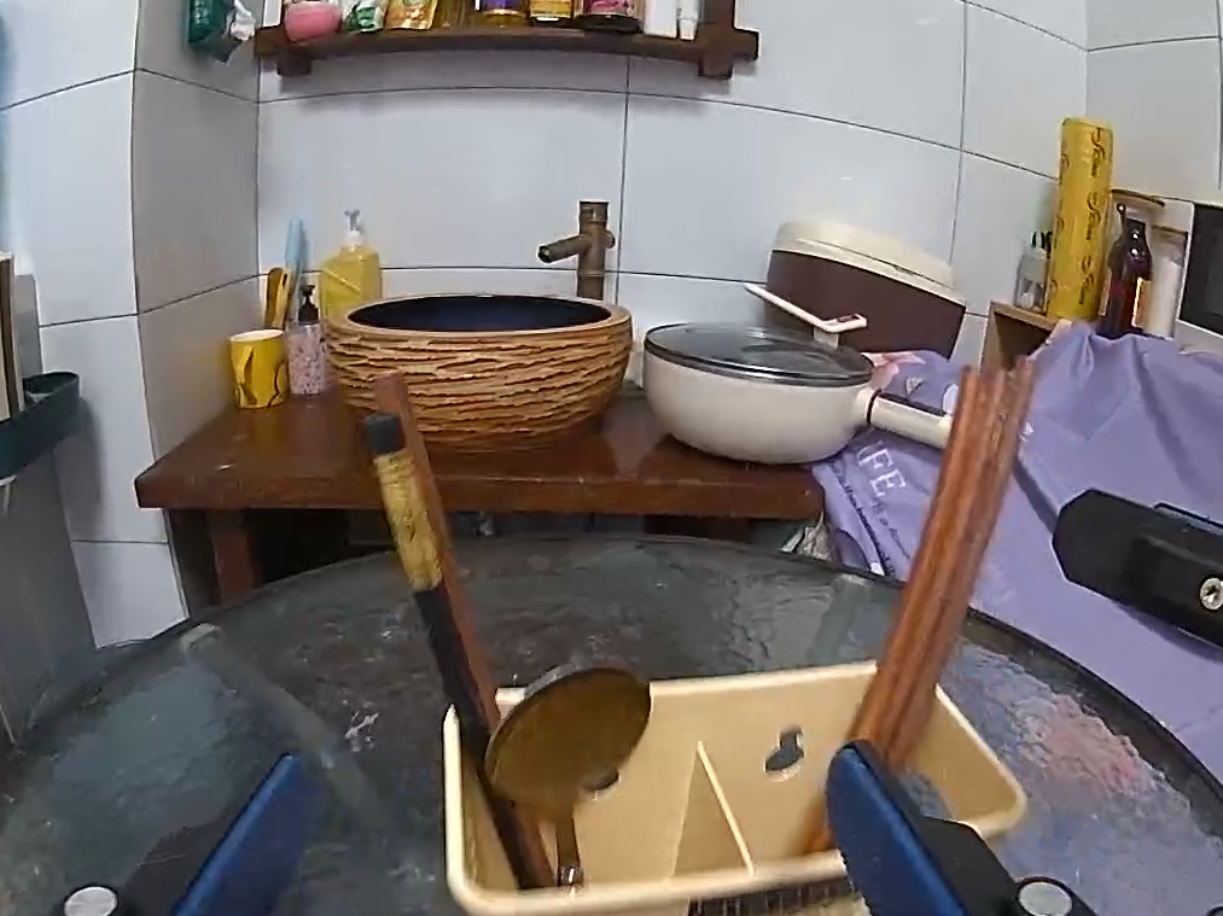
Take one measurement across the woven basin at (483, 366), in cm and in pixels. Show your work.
True size ≈ 34.5 cm
Edge pixels: (333, 374), (624, 374)
Size in the image = 624 − 333 = 291 px
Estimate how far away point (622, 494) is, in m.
0.789
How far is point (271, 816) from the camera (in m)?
0.098
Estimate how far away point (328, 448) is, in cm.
86.1
